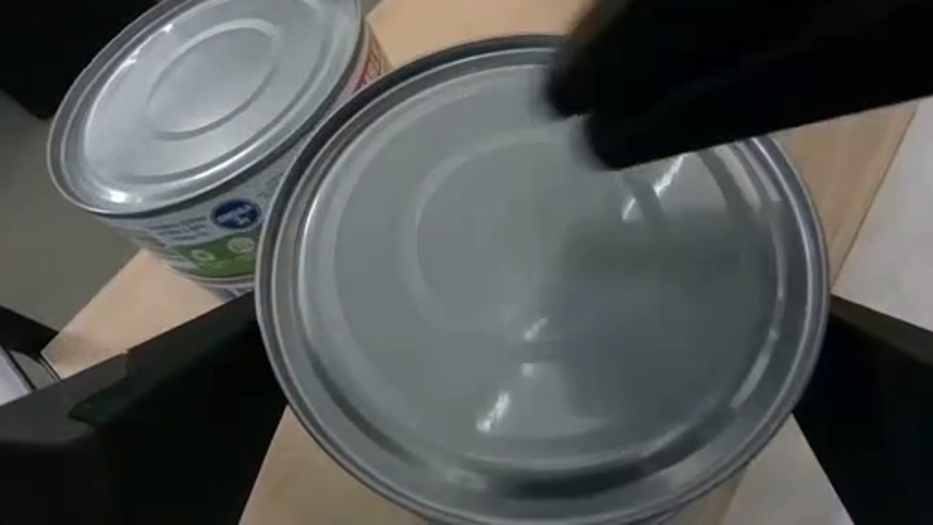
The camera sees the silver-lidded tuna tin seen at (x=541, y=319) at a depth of 8.2 centimeters.
